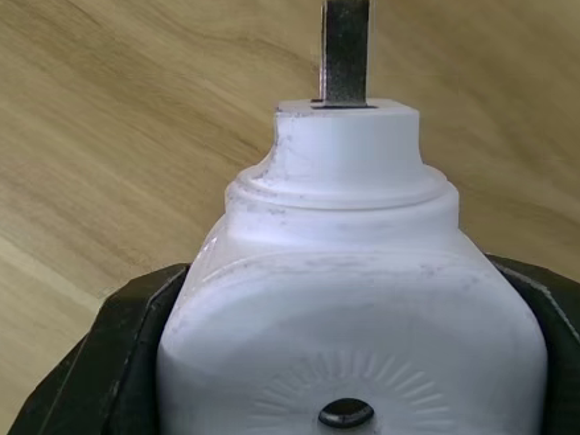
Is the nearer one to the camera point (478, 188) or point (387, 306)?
point (387, 306)

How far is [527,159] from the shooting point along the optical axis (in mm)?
111

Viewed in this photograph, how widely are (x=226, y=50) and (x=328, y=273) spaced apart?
0.066 meters

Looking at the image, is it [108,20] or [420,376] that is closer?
[420,376]

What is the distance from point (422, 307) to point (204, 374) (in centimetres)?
3.0

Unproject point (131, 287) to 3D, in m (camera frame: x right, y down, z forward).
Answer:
(-0.026, 0.011, 0.083)

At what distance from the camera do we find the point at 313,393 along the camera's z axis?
0.230 ft

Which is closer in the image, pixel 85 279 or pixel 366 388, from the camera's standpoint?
pixel 366 388

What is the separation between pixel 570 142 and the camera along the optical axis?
11.1 cm

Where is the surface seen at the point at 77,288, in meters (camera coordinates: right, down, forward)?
(-0.050, 0.017, 0.121)

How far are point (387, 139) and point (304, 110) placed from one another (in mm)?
13

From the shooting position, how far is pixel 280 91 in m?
0.113

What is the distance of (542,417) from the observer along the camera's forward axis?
0.074 m

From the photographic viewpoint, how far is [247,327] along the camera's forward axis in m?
0.067

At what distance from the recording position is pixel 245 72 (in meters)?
0.113

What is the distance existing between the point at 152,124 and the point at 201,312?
0.199 feet

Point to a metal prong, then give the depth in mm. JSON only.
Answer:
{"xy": [345, 45], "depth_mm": 76}

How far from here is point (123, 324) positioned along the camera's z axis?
7.2 centimetres

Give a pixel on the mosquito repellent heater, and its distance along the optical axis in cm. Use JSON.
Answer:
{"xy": [348, 304], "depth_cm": 6.6}
